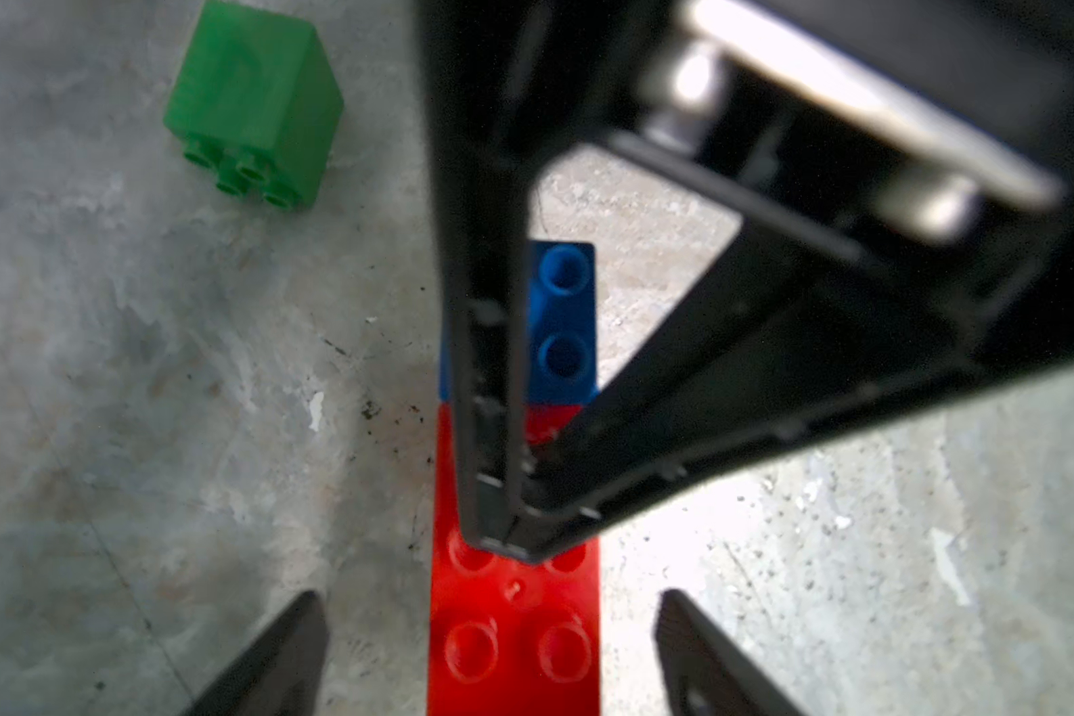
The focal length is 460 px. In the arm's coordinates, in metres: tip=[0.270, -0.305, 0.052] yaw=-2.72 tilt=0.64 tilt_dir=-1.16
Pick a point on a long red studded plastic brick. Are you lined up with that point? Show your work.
Long red studded plastic brick: at (513, 648)
Where the gripper would land if lowered vertically: (491, 602)
Error right in the image ≈ 0.005 m
Error up in the image ≈ -0.004 m
Image right, in the arm's axes = (cos(yaw), sin(yaw)) = (cos(-2.72), sin(-2.72)) = (-0.912, -0.409)
Image up, in the arm's axes = (-sin(yaw), cos(yaw)) = (0.409, -0.912)
Move = error right × image right + error up × image up = 0.005 × (-0.912, -0.409) + (-0.004) × (0.409, -0.912) = (-0.006, 0.002) m
Goal = tip + move = (0.270, -0.305) + (-0.006, 0.002) = (0.264, -0.303) m
Length of the move = √((-0.006)² + 0.002²) = 0.006 m
Lined up (within 0.02 m)? 0.006 < 0.02, so yes
